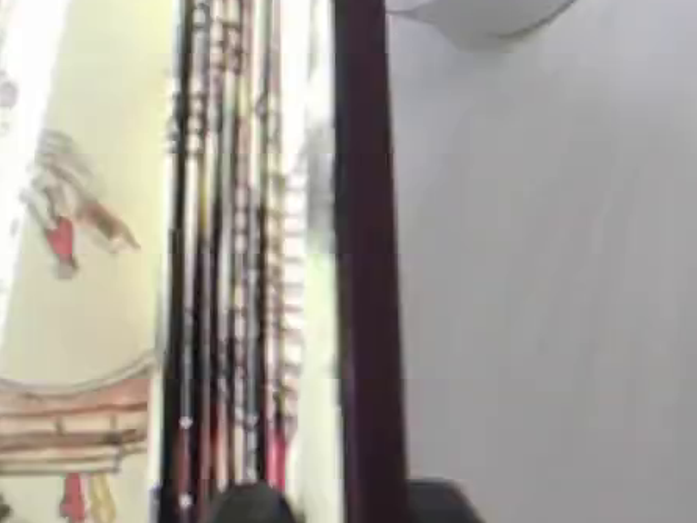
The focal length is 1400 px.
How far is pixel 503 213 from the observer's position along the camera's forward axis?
0.372 m

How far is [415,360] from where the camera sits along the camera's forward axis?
401 millimetres

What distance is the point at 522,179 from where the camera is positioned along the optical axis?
36.8cm

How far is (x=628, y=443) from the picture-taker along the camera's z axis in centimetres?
31.5

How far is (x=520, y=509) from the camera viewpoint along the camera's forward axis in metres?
0.347

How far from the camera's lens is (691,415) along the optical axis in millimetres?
299

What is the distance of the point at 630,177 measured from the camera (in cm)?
33.0

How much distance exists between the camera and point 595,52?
34.9 cm
